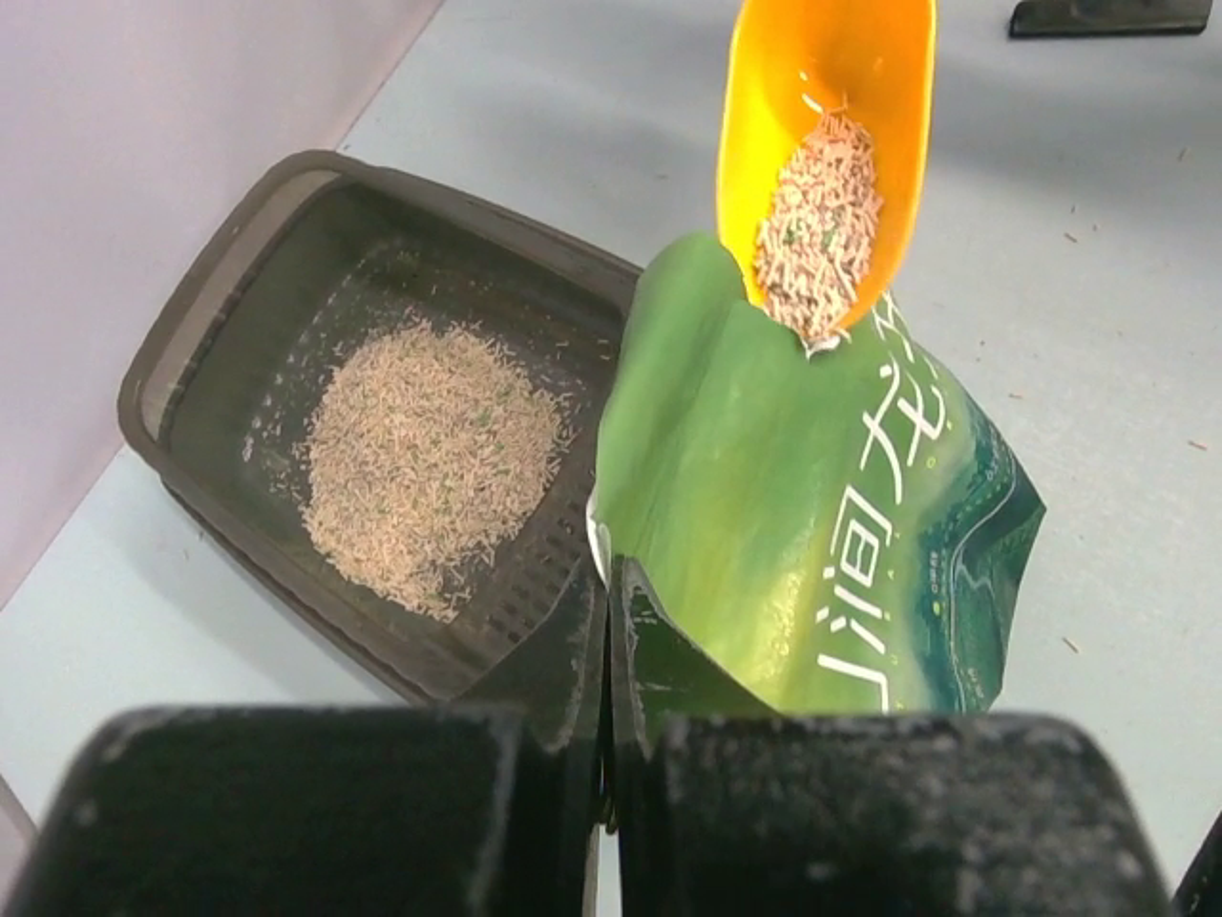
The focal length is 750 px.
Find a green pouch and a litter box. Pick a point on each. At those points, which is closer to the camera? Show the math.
Green pouch: at (825, 514), depth ≈ 20.9 cm
Litter box: at (340, 247), depth ≈ 49.9 cm
Compare the depths: 20.9 < 49.9
Closer to the camera: green pouch
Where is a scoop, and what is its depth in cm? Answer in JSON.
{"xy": [808, 58], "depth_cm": 23.4}
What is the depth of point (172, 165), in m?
0.509
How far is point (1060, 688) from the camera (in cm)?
35.7
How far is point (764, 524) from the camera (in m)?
0.193
